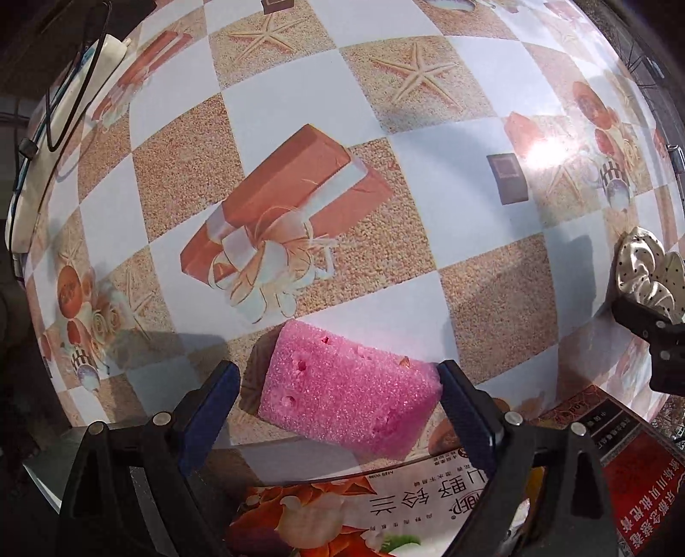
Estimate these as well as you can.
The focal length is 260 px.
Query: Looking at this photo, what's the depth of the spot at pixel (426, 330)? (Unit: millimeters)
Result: 112 mm
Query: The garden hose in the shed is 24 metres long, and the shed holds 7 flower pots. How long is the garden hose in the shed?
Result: The garden hose is 24 metres long.
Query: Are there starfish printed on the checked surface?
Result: Yes, starfish are printed on some of its squares.
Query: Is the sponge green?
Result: No, the sponge is pink.
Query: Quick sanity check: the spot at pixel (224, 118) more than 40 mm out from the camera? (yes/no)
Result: yes
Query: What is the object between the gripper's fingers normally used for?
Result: Scrubbing and cleaning.
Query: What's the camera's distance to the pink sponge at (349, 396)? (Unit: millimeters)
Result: 99 mm
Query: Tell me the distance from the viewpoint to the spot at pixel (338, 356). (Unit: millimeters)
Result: 99 mm
